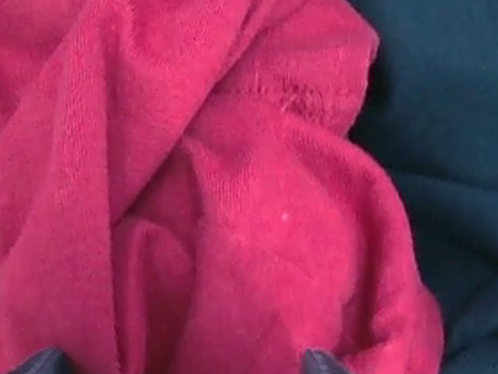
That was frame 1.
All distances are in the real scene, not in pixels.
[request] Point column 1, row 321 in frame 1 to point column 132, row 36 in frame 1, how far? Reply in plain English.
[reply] It's about 69 mm.
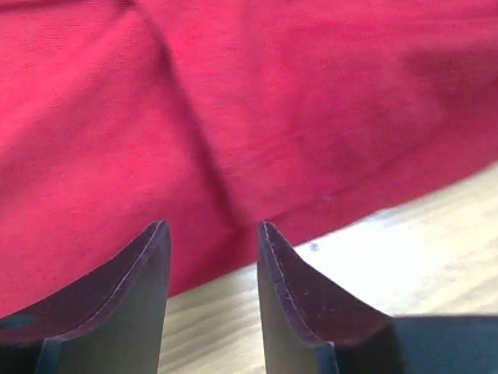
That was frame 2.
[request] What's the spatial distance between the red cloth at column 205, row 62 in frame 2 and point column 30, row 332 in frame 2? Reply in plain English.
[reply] Best guess: 121 mm.
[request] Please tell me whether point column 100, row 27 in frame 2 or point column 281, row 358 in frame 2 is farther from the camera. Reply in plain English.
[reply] The more distant is point column 100, row 27 in frame 2.
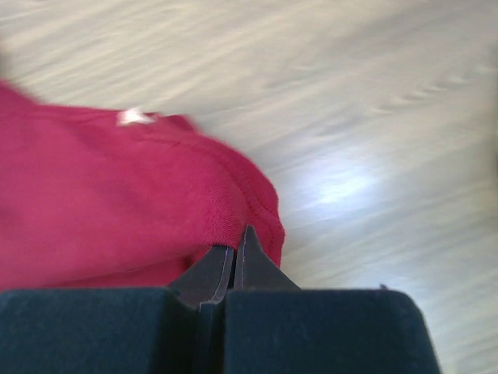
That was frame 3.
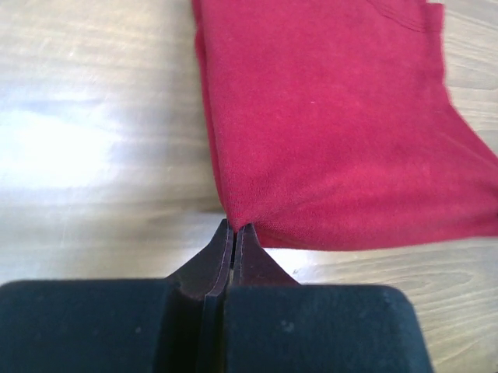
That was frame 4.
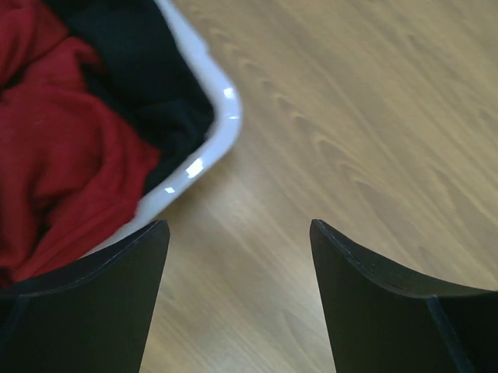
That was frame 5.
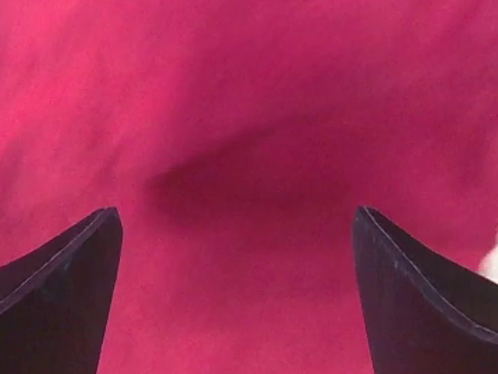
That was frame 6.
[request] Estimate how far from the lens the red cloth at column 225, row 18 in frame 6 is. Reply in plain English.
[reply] It's 146 mm away.
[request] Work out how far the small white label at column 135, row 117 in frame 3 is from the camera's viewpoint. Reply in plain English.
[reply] The small white label at column 135, row 117 in frame 3 sits about 281 mm away.
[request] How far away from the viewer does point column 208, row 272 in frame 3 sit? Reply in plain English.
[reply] Its depth is about 90 mm.
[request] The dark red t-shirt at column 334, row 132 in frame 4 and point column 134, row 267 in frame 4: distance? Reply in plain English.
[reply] My estimate is 161 mm.
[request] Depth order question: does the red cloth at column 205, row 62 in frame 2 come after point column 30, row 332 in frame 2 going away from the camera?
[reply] yes
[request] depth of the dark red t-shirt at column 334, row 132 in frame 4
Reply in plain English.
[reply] 211 mm from the camera.
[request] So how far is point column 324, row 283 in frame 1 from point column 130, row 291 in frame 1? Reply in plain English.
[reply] The distance is about 45 mm.
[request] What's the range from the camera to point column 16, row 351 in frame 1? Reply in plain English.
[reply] About 148 mm from the camera.
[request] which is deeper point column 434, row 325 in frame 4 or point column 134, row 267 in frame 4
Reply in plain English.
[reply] My answer is point column 434, row 325 in frame 4.
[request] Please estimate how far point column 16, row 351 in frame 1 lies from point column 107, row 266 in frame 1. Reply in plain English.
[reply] Close to 31 mm.
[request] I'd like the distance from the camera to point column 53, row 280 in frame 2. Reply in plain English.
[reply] Estimated at 163 mm.
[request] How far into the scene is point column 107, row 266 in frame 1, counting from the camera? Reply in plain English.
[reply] 140 mm, roughly.
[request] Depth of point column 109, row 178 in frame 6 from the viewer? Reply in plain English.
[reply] Around 168 mm.
